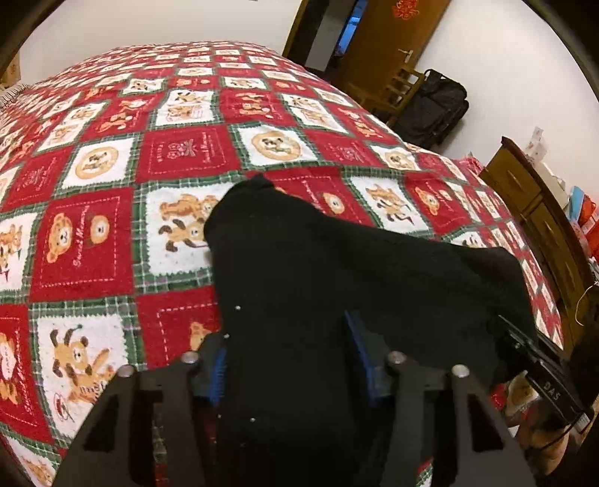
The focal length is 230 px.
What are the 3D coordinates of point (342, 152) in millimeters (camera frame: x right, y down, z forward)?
(60, -124, 252)

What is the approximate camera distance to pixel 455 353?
11.8cm

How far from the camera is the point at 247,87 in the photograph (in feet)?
1.049

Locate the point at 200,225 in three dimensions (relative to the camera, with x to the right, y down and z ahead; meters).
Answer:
(-0.063, -0.021, 0.147)

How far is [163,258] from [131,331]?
0.164 feet

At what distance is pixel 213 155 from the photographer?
19.0 cm

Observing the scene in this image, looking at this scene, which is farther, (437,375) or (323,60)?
(323,60)

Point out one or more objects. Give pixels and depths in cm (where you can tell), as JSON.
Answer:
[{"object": "black suitcase", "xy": [434, 108], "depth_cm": 123.0}, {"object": "wooden cabinet", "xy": [539, 209]}]

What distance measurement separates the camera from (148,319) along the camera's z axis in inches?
4.17

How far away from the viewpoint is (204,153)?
7.49 inches

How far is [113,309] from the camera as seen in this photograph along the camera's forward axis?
3.96 inches

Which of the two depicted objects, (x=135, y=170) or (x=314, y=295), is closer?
(x=314, y=295)

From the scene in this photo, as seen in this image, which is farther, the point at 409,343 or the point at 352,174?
the point at 352,174

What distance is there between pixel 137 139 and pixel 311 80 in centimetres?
48.5

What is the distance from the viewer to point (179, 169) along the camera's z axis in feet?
0.565

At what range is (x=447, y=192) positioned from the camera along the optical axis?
26.8 cm

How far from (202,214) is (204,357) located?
0.347 feet

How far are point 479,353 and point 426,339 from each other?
6.0 cm
